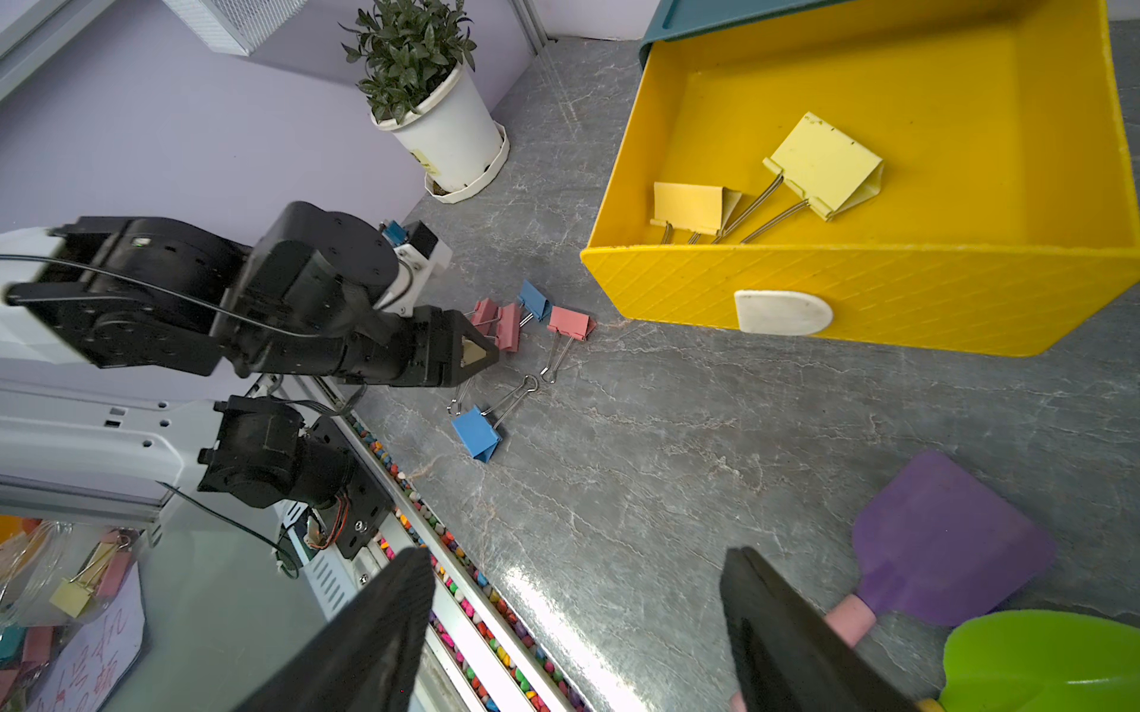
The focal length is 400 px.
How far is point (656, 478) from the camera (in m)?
0.343
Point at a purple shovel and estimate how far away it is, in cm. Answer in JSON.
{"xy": [947, 550], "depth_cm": 24.3}
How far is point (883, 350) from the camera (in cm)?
31.8
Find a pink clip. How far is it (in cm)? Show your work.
Position in the image: (512, 312)
Edges: (506, 351), (509, 304)
Size in pixels = sqrt((509 - 506)**2 + (351 - 304)**2) = 47 px
Actual size ~ 5.3 cm
Depth = focal length * actual size / size in pixels = 400 * 5.3 / 47 = 45.1 cm
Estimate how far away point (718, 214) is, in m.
0.226
